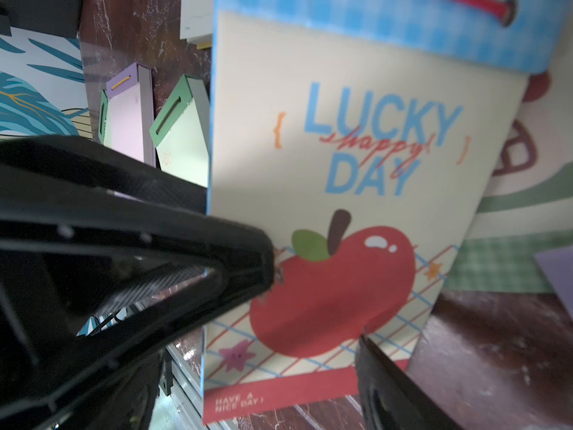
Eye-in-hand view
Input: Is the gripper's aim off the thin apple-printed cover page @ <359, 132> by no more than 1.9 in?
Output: nope
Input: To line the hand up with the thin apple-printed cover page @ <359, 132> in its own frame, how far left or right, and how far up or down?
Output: Go 28 mm right and 76 mm up.
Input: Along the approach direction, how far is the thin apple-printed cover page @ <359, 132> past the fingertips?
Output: Around 6 mm forward.
